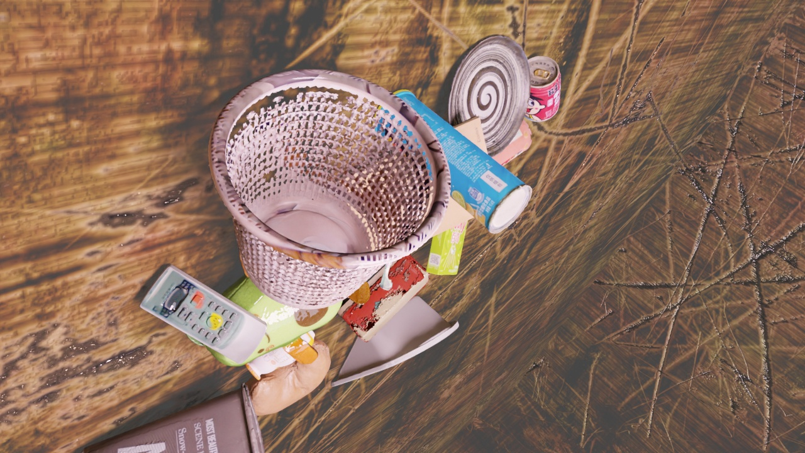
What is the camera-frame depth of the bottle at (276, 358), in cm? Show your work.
Opposite edges: (247, 369), (315, 334)
Actual size parallel to the image plane ≈ 11.7 cm
Apparent size = √((315 − 247)² + (369 − 334)²) = 76 px
Focal length ≈ 580 px
Distance = focal length × actual size / apparent size = 580 × 11.7 / 76 = 89.3 cm
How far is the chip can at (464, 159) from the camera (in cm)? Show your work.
Opposite edges: (395, 94), (528, 200)
Actual size parallel to the image plane ≈ 20.8 cm
Apparent size = √((528 − 395)² + (200 − 94)²) = 170 px
Distance = focal length × actual size / apparent size = 580 × 20.8 / 170 = 71.0 cm
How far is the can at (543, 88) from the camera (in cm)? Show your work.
Opposite edges: (544, 56), (541, 121)
Actual size parallel to the image plane ≈ 10.6 cm
Apparent size = √((544 − 541)² + (121 − 56)²) = 65 px
Distance = focal length × actual size / apparent size = 580 × 10.6 / 65 = 94.6 cm
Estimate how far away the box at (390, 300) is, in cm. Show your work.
Opposite edges: (350, 327), (417, 261)
Actual size parallel to the image plane ≈ 16.8 cm
Apparent size = √((417 − 350)² + (327 − 261)²) = 94 px
Distance = focal length × actual size / apparent size = 580 × 16.8 / 94 = 103.7 cm
